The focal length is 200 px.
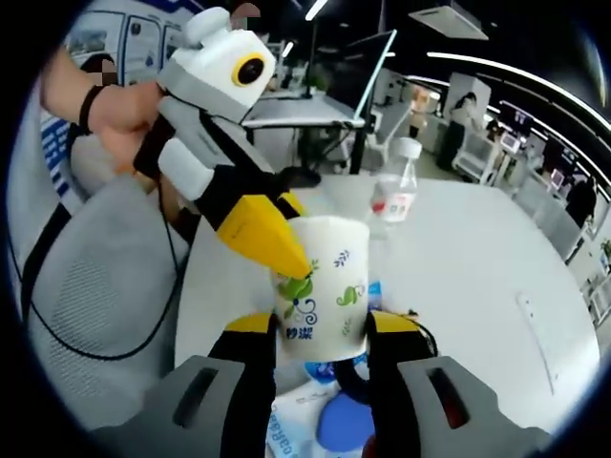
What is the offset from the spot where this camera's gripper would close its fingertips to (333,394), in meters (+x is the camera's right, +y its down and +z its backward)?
(0.006, 0.113, -0.017)

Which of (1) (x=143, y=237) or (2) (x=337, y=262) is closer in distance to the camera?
(2) (x=337, y=262)

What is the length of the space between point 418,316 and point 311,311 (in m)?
0.208

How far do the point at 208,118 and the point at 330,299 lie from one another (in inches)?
5.43

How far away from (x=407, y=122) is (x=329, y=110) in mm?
4261

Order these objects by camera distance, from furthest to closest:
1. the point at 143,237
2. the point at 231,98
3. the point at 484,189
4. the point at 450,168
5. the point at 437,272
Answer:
the point at 450,168, the point at 484,189, the point at 437,272, the point at 143,237, the point at 231,98

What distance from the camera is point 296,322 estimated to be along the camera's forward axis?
0.313 feet

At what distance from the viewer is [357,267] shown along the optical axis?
4.31 inches

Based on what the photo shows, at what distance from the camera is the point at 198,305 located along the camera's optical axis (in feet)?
0.686

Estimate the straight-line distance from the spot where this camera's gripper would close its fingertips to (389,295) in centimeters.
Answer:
15.8

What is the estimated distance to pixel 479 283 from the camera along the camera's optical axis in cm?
26.5

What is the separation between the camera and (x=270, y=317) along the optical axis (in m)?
0.100

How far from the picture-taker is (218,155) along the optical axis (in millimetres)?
90

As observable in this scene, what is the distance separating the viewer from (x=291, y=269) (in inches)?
3.85

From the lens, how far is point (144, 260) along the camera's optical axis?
0.187 metres

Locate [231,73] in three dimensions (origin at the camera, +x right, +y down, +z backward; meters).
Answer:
(-0.054, -0.095, -0.095)

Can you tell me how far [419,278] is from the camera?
0.907ft

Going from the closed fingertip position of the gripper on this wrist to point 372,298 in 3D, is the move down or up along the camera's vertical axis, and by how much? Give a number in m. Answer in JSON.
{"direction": "down", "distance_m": 0.036}

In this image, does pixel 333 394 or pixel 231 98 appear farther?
pixel 333 394

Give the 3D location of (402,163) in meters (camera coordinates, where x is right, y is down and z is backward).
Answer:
(0.111, -0.077, -0.235)

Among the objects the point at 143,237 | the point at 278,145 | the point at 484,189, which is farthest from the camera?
the point at 278,145

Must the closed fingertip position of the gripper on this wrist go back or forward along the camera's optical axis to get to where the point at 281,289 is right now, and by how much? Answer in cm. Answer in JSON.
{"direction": "back", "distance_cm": 2.1}

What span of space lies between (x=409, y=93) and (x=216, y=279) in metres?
5.113

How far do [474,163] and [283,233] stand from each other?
266.9 cm

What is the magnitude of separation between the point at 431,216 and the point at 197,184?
1.507ft

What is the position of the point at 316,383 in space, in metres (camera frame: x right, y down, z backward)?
(0.001, 0.153, -0.149)
